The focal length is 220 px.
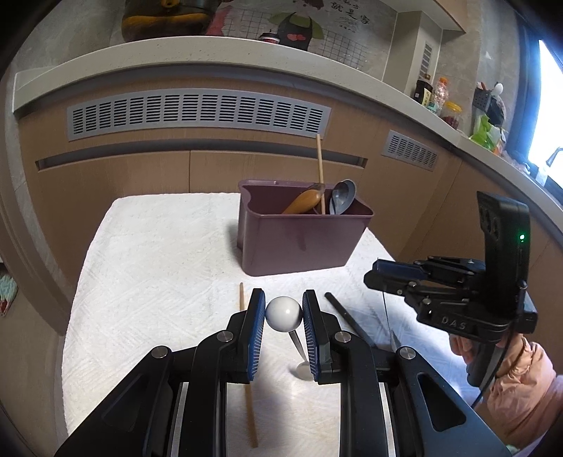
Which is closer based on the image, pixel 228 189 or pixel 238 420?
pixel 238 420

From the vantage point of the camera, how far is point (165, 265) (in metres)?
0.277

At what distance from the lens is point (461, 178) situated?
22.75 inches

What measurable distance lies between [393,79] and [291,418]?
52.34 inches

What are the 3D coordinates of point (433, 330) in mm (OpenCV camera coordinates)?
(254, 154, 273)

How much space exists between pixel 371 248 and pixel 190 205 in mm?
376

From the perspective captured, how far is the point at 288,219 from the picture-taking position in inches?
9.84

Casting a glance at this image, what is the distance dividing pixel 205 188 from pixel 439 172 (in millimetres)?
810

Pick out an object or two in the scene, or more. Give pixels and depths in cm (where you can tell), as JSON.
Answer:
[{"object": "grey spoon", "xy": [343, 200], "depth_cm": 34.2}, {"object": "wooden spoon", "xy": [304, 202], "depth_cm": 28.8}, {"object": "thin metal spoon", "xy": [298, 344]}, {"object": "pink sleeve", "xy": [520, 393]}, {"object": "white cloth", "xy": [158, 266], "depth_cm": 27.2}, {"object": "upright chopstick", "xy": [320, 168]}]

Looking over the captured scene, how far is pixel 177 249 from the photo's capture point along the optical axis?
0.308 metres

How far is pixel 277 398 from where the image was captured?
176 mm

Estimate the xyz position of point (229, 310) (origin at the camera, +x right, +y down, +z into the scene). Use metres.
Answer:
(-0.064, 0.089, 0.250)

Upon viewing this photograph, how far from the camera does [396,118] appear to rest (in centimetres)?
46.5

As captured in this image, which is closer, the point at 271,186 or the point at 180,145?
the point at 271,186

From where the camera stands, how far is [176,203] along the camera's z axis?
1.319 feet

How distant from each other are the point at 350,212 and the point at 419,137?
1.482 feet

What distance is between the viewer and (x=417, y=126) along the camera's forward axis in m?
0.495

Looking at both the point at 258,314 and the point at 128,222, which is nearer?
the point at 258,314
